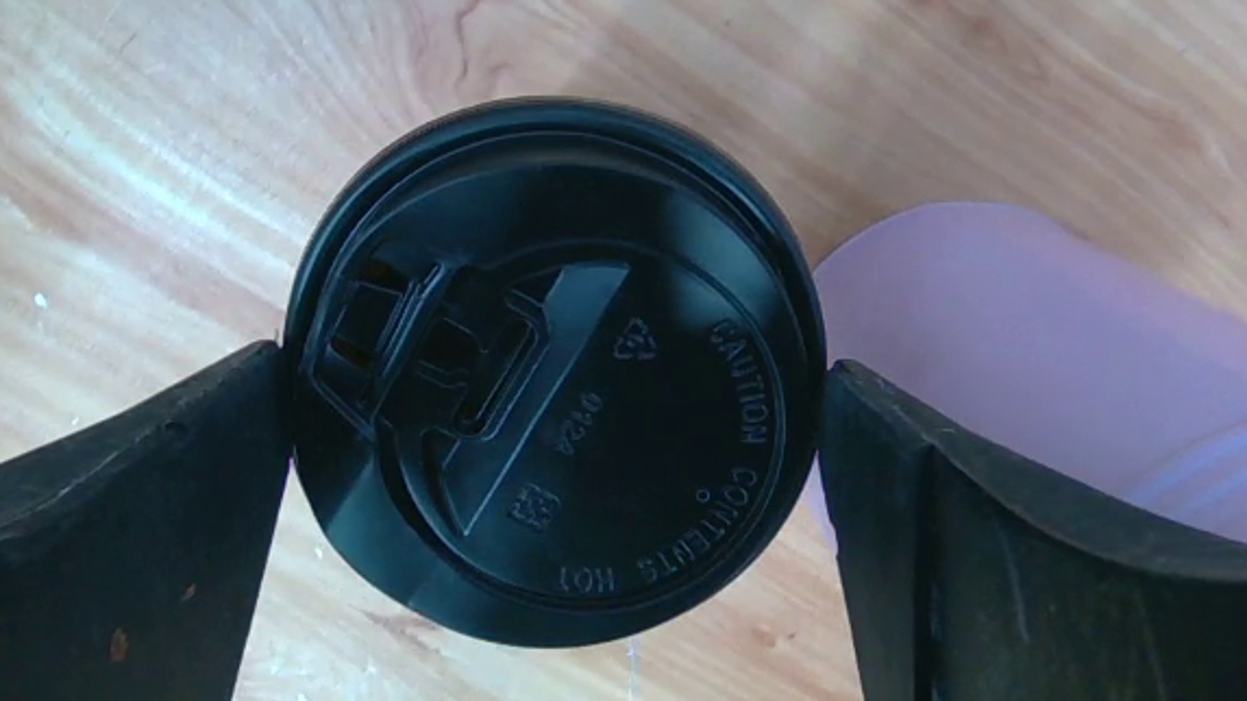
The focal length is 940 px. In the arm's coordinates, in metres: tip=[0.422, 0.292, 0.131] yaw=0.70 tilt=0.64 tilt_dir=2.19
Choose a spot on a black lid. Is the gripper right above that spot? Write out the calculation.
Black lid: at (558, 336)
Where the gripper would land: (554, 369)
Offset right in the image ≈ 0.001 m
Offset up in the image ≈ 0.010 m
Image right, in the arm's axes = (cos(yaw), sin(yaw)) = (cos(0.70), sin(0.70)) = (0.765, 0.644)
Image up, in the arm's axes = (-sin(yaw), cos(yaw)) = (-0.644, 0.765)
Move = offset right × image right + offset up × image up = 0.001 × (0.765, 0.644) + 0.010 × (-0.644, 0.765) = (-0.006, 0.008) m
New position = tip + move = (0.422, 0.292) + (-0.006, 0.008) = (0.416, 0.300) m
Length of the move = √((-0.006)² + 0.008²) = 0.010 m
Lined up (within 0.02 m)? 0.010 < 0.02, so yes
